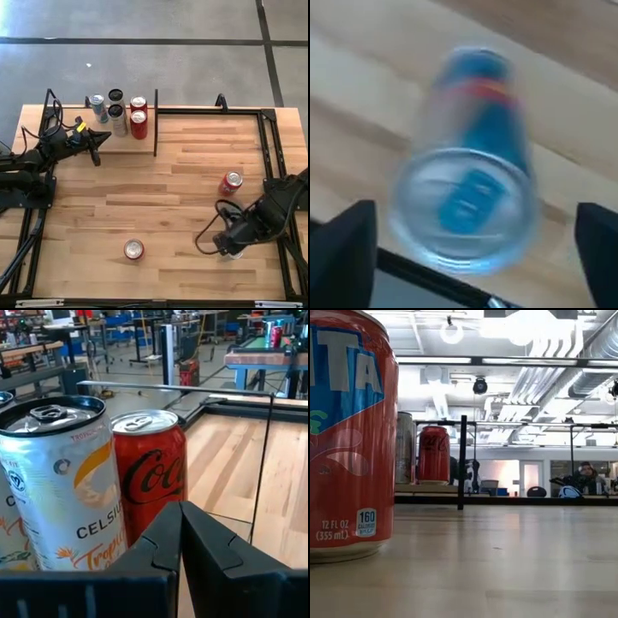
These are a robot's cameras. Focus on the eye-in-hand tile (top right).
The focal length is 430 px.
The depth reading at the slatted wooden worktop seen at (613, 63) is 10.0in.
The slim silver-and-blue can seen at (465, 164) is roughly 1.7in across.
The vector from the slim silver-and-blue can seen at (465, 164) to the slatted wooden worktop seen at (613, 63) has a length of 6.0in.
